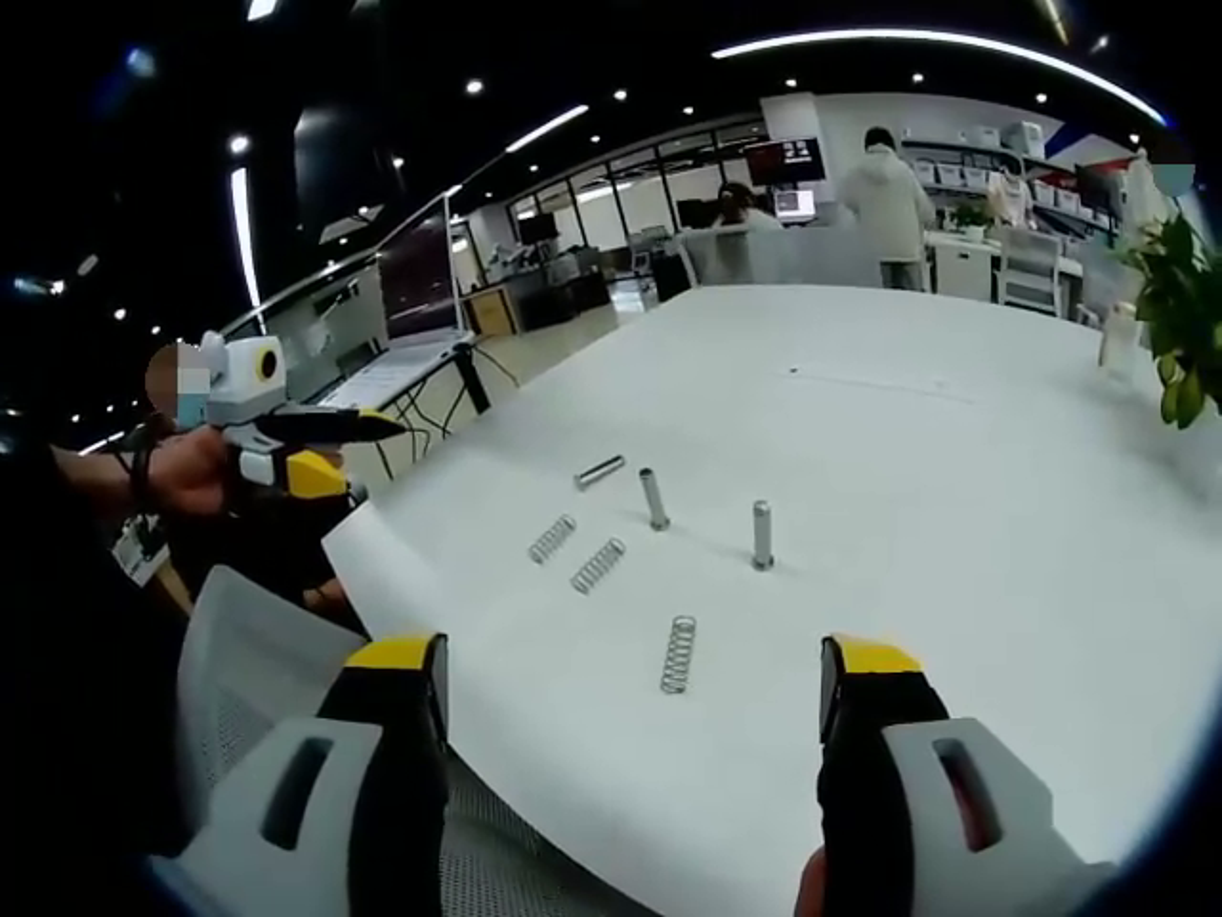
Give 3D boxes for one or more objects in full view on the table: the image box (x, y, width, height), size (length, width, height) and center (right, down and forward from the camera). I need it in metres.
1. metal pin: [752, 501, 23, 70], [0.011, 0.009, 0.058], [0.107, 0.058, 0.265] m

